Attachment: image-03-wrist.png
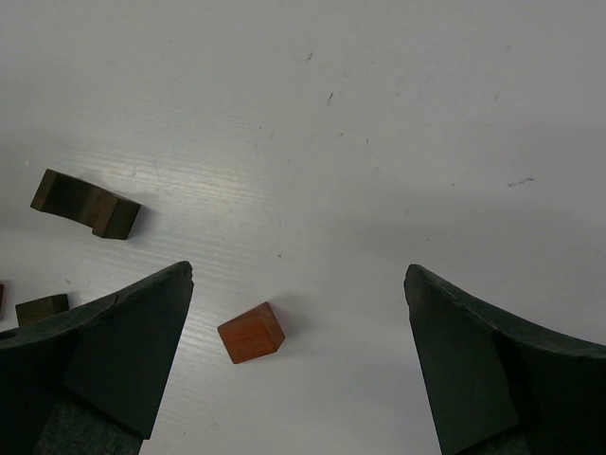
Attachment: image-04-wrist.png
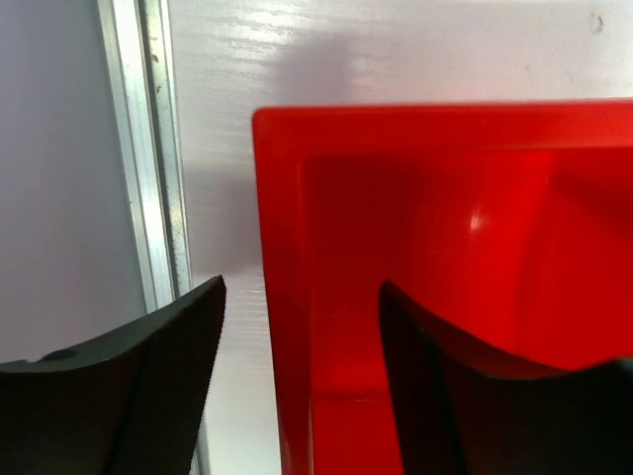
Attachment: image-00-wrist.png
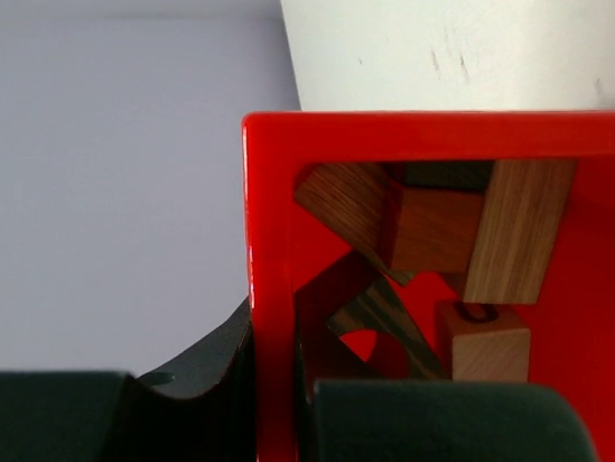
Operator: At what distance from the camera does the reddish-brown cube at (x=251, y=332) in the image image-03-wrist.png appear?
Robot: It's 23.7 cm away.
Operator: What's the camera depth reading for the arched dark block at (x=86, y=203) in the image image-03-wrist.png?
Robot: 26.7 cm.
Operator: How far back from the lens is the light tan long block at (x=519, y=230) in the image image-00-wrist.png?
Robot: 15.3 cm from the camera.
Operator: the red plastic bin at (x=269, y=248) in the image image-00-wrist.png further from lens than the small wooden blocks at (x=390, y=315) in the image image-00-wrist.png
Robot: no
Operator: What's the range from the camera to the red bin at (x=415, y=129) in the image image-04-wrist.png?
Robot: 8.5 cm or so.
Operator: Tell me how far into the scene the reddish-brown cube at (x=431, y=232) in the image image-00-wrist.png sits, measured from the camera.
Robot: It's roughly 15.0 cm from the lens.
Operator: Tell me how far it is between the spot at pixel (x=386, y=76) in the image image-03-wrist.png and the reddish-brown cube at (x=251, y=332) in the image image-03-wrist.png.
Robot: Roughly 20.6 cm.
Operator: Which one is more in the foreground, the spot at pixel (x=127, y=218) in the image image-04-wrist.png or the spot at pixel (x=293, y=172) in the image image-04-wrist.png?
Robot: The spot at pixel (x=293, y=172) in the image image-04-wrist.png, by the look of it.
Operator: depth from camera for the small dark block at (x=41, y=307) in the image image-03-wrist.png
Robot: About 26.5 cm.
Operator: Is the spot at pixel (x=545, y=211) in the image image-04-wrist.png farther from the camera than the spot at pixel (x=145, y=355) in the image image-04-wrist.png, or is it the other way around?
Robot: Looks like the spot at pixel (x=545, y=211) in the image image-04-wrist.png.
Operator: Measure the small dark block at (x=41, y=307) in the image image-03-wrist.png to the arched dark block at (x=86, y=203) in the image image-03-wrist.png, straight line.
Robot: Looks like 8.2 cm.
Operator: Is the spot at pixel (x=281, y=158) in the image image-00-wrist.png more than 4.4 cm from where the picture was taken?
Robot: yes
